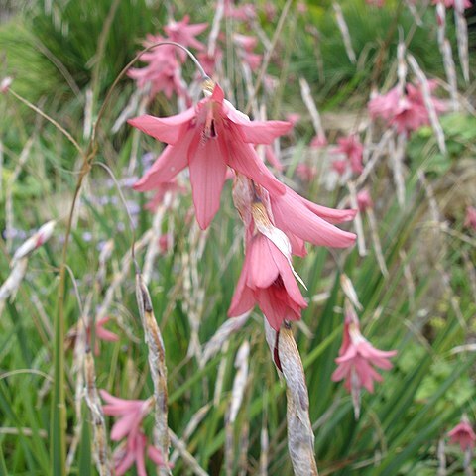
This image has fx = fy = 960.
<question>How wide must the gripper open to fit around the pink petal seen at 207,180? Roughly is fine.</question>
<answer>1 centimeter</answer>
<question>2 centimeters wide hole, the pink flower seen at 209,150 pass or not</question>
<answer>No</answer>
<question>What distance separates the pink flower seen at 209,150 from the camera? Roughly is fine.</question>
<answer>28 centimeters</answer>
